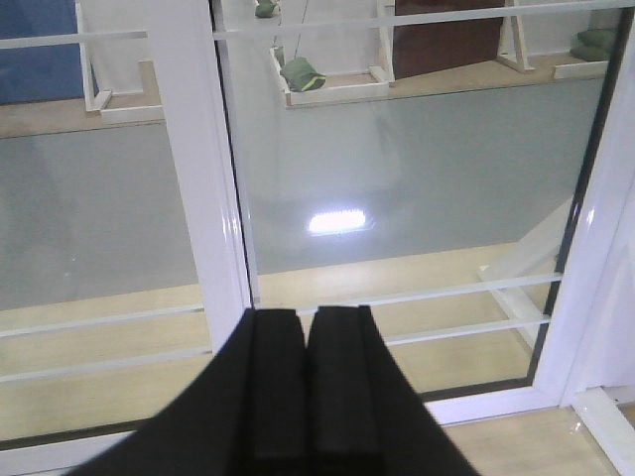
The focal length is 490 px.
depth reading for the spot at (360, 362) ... 9 cm
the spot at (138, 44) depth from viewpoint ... 59 cm
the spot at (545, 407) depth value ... 106 cm
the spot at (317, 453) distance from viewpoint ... 7 cm
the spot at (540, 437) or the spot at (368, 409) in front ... The spot at (368, 409)
